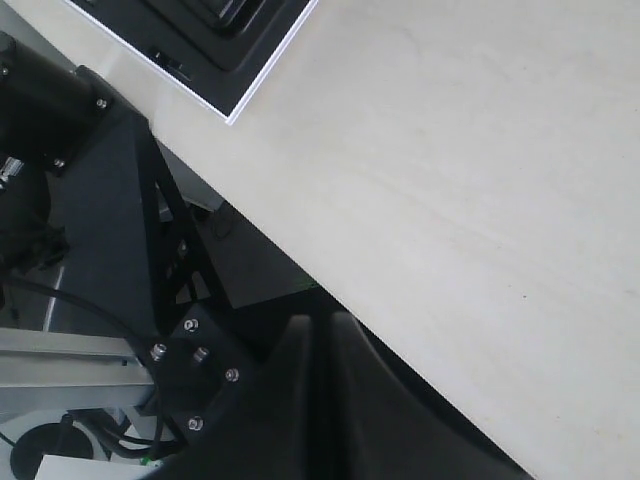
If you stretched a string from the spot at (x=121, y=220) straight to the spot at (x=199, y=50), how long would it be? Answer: Just about 19.9 cm.
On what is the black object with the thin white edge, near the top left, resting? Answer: The black object is resting on the pale tabletop.
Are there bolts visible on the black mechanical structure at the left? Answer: Yes, there are.
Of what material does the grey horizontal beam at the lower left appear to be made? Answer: Metal
